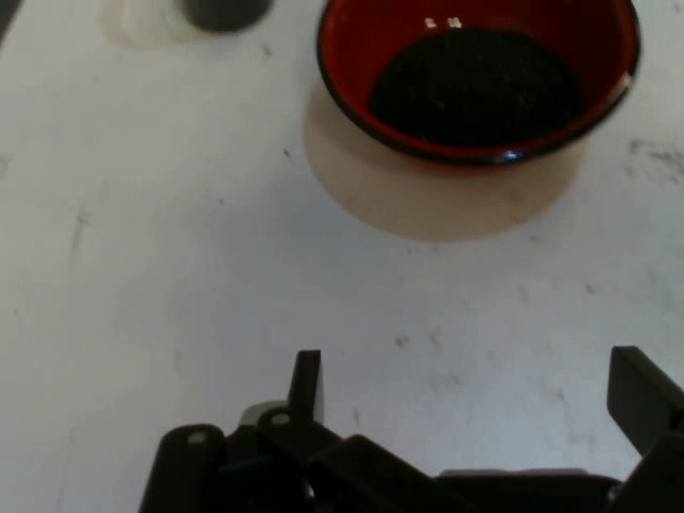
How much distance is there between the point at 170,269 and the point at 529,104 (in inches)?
8.38

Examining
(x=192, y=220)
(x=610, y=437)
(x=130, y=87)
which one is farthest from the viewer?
(x=130, y=87)

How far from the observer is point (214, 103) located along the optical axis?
0.390 meters

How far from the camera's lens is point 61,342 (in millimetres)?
330

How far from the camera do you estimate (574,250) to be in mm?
323

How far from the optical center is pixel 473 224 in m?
0.336

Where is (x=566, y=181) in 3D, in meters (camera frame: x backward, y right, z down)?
(-0.342, 0.118, -0.040)

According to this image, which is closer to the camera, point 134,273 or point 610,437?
point 610,437

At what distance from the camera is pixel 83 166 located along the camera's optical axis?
37.9 centimetres

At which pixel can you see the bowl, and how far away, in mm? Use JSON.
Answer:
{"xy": [481, 75], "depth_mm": 368}

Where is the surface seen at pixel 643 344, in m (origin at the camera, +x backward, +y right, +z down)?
(-0.297, 0.138, 0.040)

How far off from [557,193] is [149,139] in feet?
0.764

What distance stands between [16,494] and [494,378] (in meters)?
0.225

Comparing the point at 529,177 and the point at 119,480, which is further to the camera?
the point at 529,177

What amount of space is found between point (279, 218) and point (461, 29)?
6.30 inches

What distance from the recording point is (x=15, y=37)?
0.427 meters

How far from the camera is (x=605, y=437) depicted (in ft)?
0.921

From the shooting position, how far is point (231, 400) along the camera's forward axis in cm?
30.7
